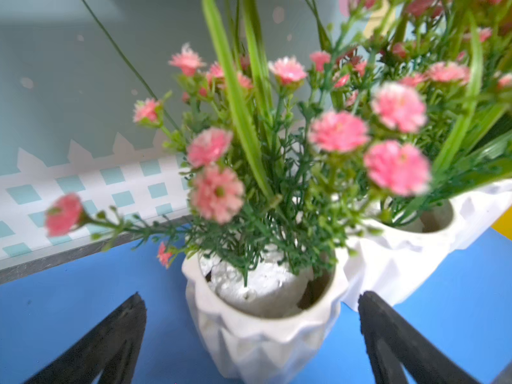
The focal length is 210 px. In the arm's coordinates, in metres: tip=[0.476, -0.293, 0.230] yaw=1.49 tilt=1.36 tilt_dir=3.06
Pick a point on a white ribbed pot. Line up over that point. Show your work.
White ribbed pot: at (259, 349)
Where the gripper would land: (247, 360)
Offset right in the picture: about 0.003 m
Offset up in the picture: about -0.013 m, after correcting for the viewing angle (in raw pixels, the point is above the landing spot)
Picture right, in the arm's axes = (cos(yaw), sin(yaw)) = (cos(1.49), sin(1.49)) = (0.081, 0.997)
Picture up, in the arm's axes = (-sin(yaw), cos(yaw)) = (-0.997, 0.081)
Move = offset right * picture right + offset up * picture up = 0.003 * (0.081, 0.997) + (-0.013) * (-0.997, 0.081) = (0.013, 0.002) m
Goal = tip + move = (0.476, -0.293) + (0.013, 0.002) = (0.489, -0.291) m
Length of the move = sqrt(0.013^2 + 0.002^2) = 0.013 m
Lined up before the move (within 0.02 m)? 0.013 < 0.02, so yes
